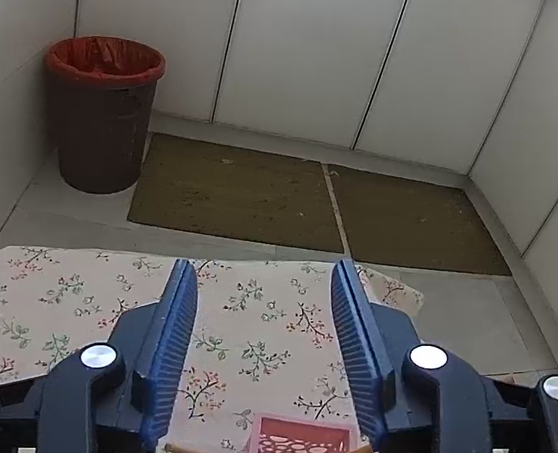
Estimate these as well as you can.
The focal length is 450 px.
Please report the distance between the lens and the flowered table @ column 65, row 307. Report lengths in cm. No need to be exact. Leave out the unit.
43
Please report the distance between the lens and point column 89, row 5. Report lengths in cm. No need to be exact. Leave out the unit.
93
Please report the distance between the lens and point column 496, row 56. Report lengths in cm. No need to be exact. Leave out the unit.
107
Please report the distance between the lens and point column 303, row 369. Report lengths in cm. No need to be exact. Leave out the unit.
46
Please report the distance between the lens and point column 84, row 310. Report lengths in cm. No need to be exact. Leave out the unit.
43
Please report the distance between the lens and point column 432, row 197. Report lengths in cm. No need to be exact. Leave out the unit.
132
